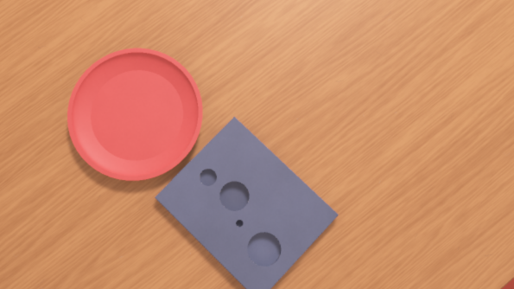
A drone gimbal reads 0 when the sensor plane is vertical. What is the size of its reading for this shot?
80 degrees.
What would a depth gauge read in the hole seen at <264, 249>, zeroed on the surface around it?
7mm.
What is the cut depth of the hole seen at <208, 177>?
5mm.
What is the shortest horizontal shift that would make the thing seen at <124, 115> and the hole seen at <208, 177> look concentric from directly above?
100mm.
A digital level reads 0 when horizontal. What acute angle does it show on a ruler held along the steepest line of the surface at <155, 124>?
0 degrees.
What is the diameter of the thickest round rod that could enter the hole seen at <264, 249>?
33mm.
